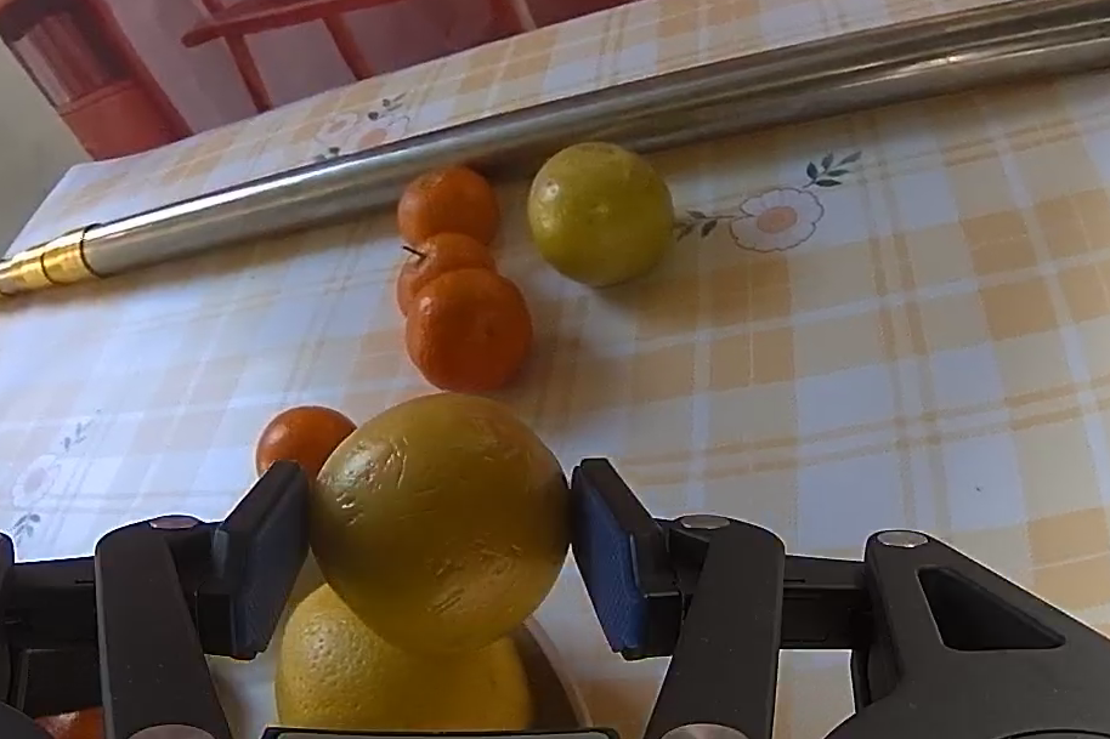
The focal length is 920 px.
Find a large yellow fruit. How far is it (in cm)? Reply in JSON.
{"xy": [437, 524], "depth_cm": 12.8}
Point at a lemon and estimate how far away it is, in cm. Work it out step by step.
Location: (600, 202)
Edges: (579, 144), (621, 281)
Size in the image = sqrt((621 - 579)^2 + (281 - 144)^2) = 143 px
Actual size ≈ 4.5 cm
Distance = focal length * actual size / size in the image = 920 * 4.5 / 143 = 29.0 cm
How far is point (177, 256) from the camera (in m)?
0.45
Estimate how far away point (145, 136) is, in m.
1.05
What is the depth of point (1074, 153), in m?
0.24
